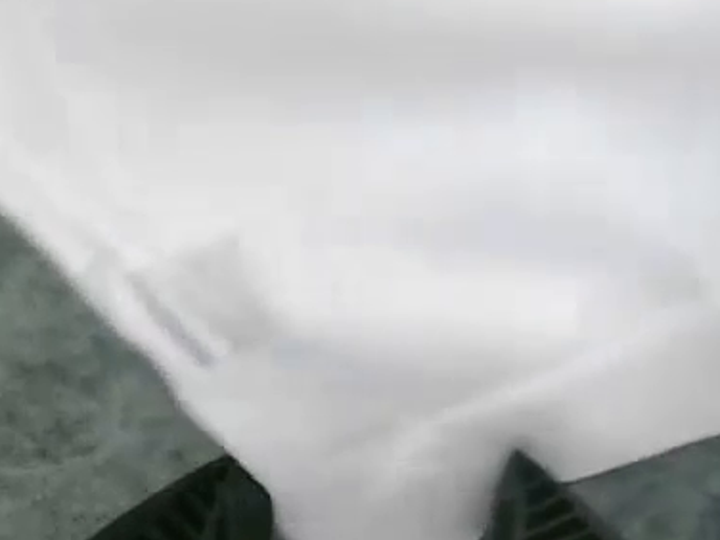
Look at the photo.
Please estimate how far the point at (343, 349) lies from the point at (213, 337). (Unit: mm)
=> 17 millimetres
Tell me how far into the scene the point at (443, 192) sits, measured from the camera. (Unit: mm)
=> 104 millimetres
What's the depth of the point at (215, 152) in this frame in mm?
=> 102 millimetres
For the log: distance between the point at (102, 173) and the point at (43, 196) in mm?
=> 8 millimetres
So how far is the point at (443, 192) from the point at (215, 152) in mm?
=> 27 millimetres
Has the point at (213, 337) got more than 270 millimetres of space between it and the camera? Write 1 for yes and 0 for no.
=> 0
